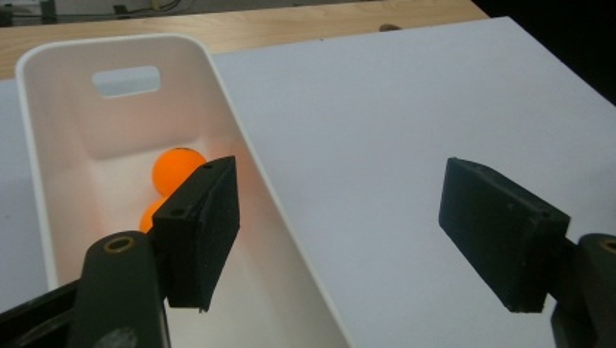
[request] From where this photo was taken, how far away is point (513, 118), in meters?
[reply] approximately 0.401 m
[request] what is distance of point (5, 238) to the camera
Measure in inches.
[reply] approximately 8.2 in
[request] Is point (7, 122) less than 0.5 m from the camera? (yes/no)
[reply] yes
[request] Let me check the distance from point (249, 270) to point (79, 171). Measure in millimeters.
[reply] approximately 139 mm
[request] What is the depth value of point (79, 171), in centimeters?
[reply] approximately 22.0 cm
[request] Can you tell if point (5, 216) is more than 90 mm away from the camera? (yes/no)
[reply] yes
